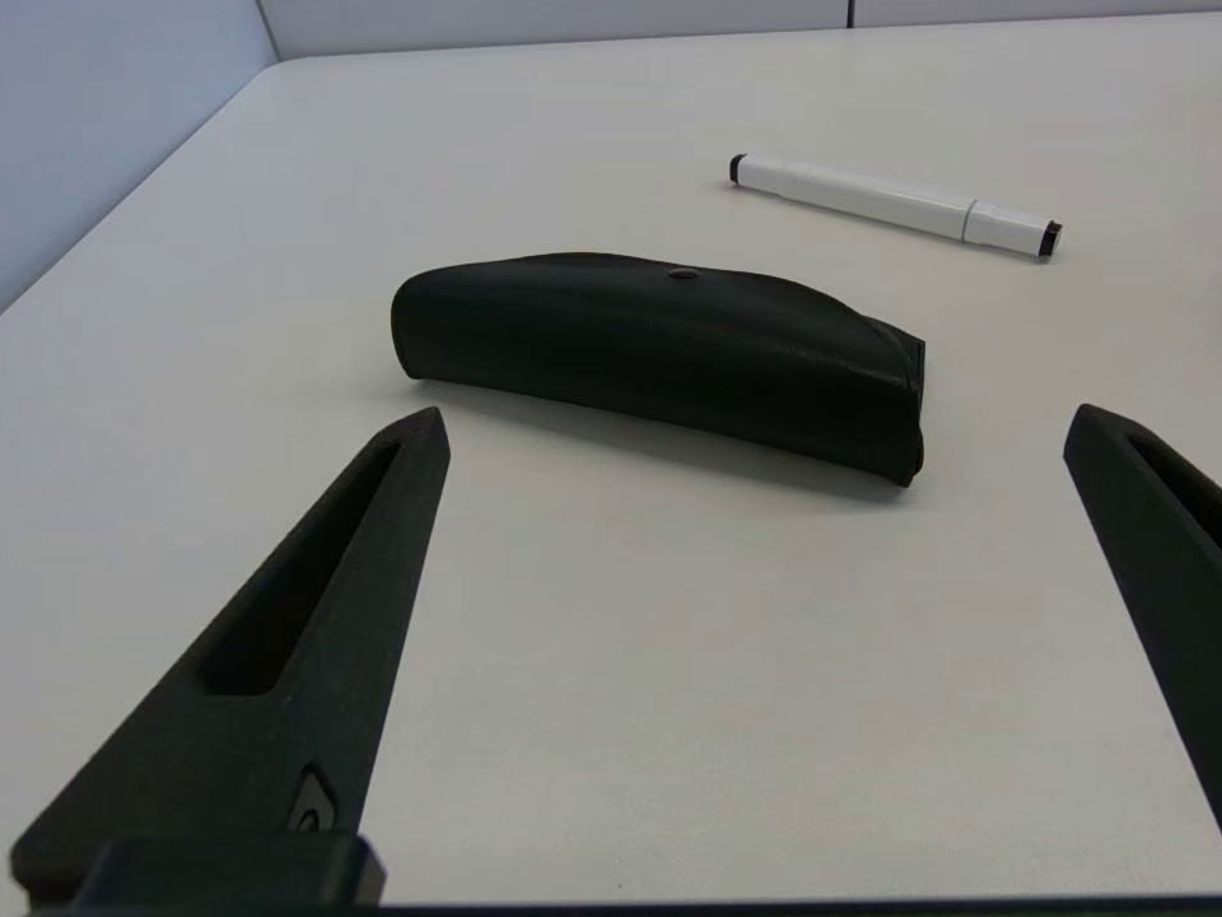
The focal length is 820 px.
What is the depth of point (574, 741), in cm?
19.4
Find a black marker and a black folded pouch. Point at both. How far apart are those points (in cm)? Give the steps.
Black marker: at (895, 205), depth ≈ 36.5 cm
Black folded pouch: at (662, 353), depth ≈ 25.3 cm
Gap across the image ≈ 12.7 cm
Depth gap = 36.5 - 25.3 = 11.2 cm
Total distance = √(gap across the image² + depth gap²) = √(12.7² + 11.2²) = 16.9 cm
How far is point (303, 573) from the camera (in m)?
0.086
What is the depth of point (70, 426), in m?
0.293
